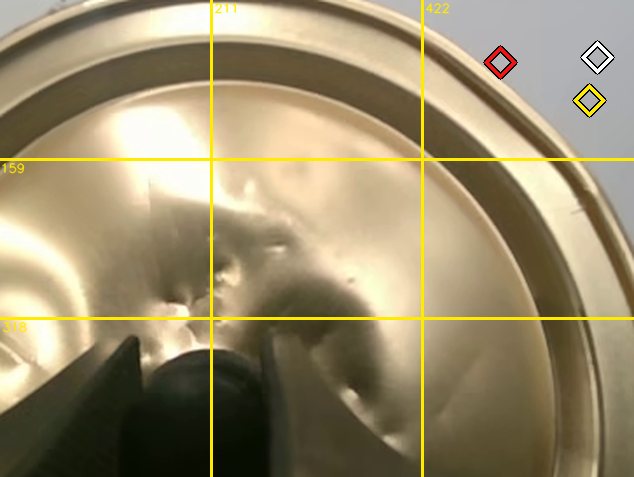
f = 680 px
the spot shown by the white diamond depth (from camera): 37.8 cm.
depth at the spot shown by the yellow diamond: 37.5 cm.
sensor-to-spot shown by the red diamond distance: 37.1 cm.
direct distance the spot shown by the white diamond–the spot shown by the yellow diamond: 2.6 cm.
